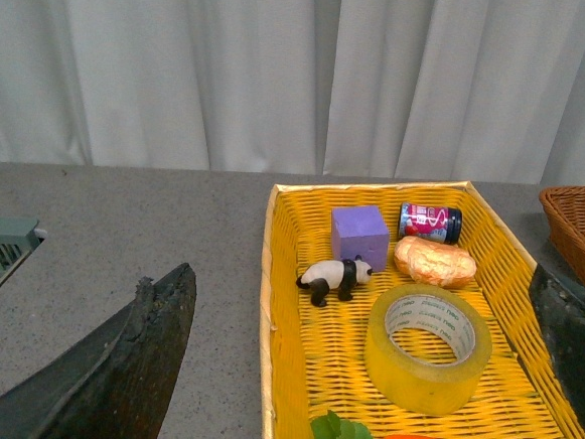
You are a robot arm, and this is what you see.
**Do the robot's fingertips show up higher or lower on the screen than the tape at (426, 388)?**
Higher

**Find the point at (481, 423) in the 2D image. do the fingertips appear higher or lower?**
Higher

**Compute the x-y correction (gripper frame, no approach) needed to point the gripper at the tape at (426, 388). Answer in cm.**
Right by 7.7 cm / down by 23.2 cm

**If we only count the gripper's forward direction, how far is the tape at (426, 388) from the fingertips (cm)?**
13.1 cm

